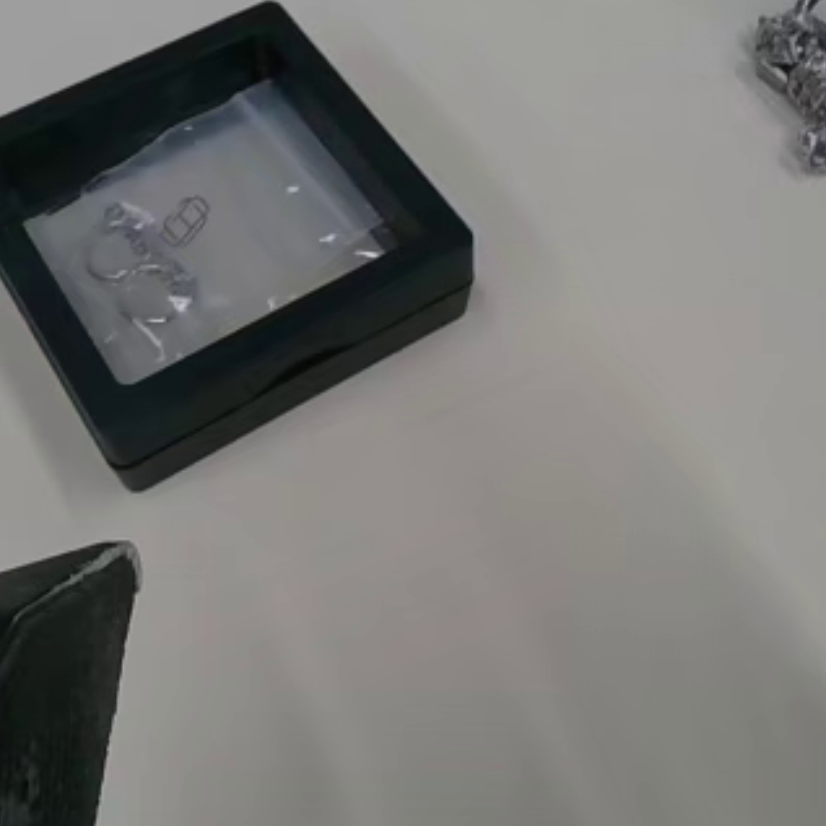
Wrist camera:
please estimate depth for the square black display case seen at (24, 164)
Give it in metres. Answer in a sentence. The range from the camera to the square black display case seen at (24, 164) is 0.187 metres.
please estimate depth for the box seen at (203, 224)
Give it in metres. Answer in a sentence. The range from the camera to the box seen at (203, 224) is 0.193 metres.
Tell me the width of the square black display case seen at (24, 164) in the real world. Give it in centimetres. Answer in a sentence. The width across the square black display case seen at (24, 164) works out to 7.1 centimetres.
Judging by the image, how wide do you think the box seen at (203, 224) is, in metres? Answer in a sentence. For the box seen at (203, 224), the width is 0.071 metres.
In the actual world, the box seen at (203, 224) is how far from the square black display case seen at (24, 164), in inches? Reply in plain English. Straight-line distance, the box seen at (203, 224) to the square black display case seen at (24, 164): 1.3 inches.
